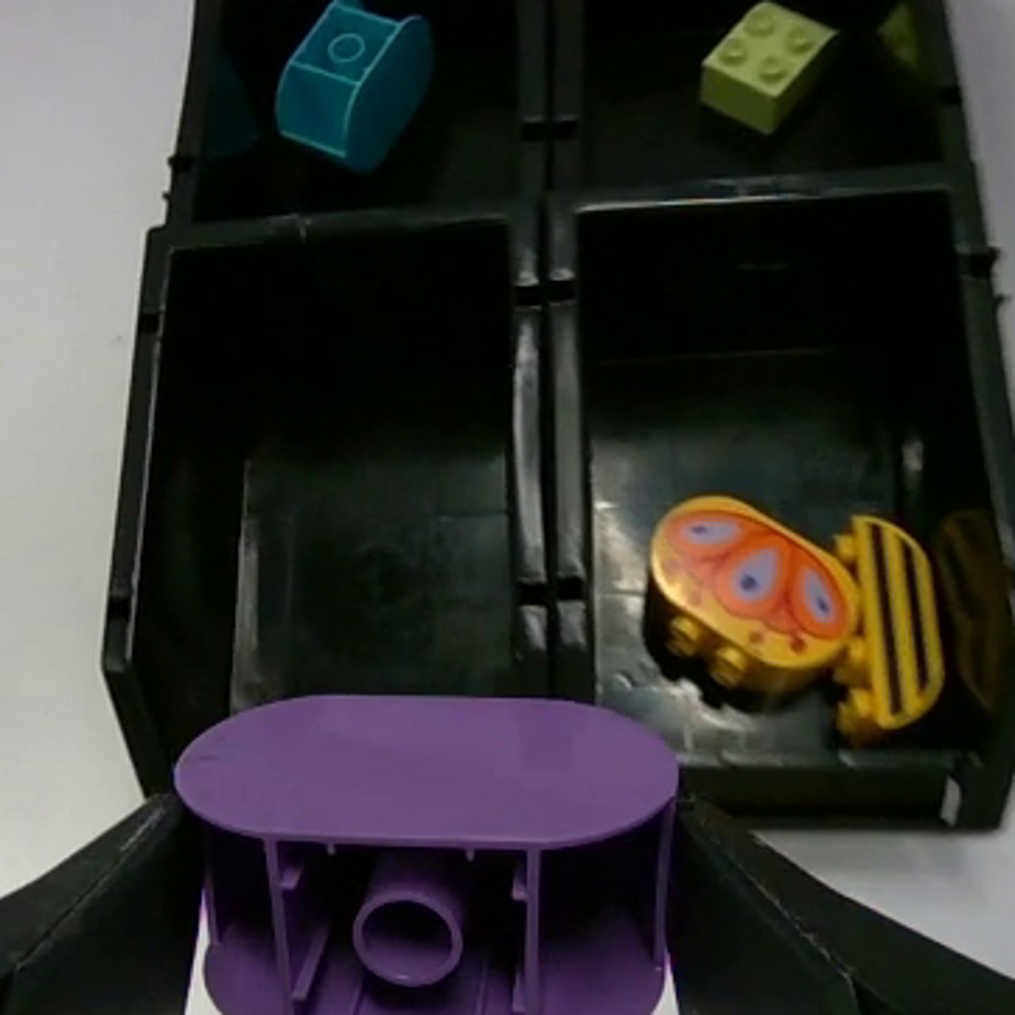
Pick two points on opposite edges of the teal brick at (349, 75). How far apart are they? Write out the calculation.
Physical size ~ 5.1 cm
Endpoints: (294, 48), (417, 109)
Apparent size = sqrt((417 - 294)**2 + (109 - 48)**2) = 137 px
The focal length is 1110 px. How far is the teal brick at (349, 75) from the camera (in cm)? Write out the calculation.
Distance from the camera = focal length * physical size / apparent size = 1110 * 5.1 / 137 = 41.3 cm
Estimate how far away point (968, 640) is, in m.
0.296
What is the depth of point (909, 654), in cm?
31.0
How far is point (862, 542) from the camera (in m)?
0.321
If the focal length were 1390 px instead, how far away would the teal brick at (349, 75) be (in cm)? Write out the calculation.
Distance from the camera = focal length * physical size / apparent size = 1390 * 5.1 / 137 = 51.7 cm
